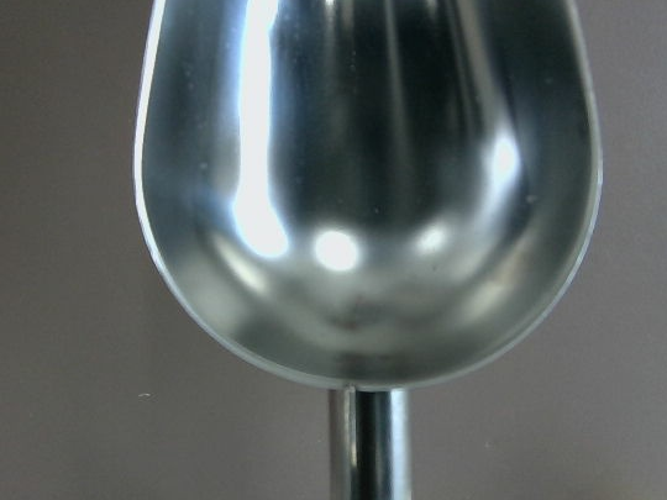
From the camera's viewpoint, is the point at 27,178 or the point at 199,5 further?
the point at 27,178

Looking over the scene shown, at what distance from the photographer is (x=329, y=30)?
129 millimetres

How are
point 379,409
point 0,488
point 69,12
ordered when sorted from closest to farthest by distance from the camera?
point 379,409, point 69,12, point 0,488

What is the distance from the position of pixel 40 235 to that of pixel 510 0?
233 mm

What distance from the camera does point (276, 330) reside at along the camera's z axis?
120 mm

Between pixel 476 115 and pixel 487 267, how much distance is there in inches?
1.35

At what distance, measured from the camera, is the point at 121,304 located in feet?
0.939

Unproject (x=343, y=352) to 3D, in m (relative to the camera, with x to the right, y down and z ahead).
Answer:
(0.002, 0.021, 0.119)

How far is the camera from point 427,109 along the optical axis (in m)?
0.128

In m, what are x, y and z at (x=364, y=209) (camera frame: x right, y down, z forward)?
(0.007, -0.009, 0.127)

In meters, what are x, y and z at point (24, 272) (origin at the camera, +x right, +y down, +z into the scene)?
(-0.151, 0.011, 0.275)

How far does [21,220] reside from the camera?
10.54 inches

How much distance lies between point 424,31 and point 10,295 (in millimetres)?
245

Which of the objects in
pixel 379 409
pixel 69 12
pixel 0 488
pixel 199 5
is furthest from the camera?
pixel 0 488

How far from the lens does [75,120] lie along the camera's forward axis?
0.257 meters

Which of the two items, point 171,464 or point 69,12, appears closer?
point 69,12

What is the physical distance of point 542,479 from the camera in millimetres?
347

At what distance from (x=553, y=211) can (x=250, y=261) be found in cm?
6.9

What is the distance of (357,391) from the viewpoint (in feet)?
0.343

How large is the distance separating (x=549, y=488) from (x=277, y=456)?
0.545ft

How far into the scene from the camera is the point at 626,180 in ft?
0.967

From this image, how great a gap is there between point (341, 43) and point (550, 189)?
0.189 feet

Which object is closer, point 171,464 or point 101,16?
point 101,16
